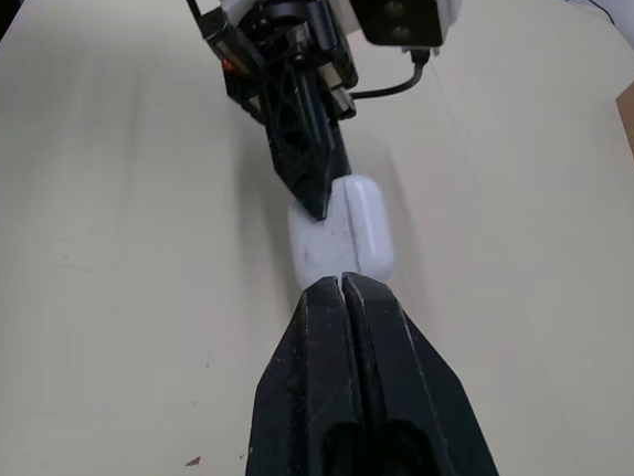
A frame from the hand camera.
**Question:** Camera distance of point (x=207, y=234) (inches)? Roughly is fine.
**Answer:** Looks like 10 inches.

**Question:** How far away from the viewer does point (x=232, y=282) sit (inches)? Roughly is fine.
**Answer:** 10 inches or so.

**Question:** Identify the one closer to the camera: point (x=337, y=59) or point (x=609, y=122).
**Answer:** Point (x=337, y=59) is in front.

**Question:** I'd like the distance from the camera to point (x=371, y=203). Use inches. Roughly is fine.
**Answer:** Approximately 8 inches.

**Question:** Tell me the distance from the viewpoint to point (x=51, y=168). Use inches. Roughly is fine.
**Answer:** 10 inches from the camera.

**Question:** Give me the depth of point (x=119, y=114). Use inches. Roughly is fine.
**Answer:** I'd estimate 12 inches.

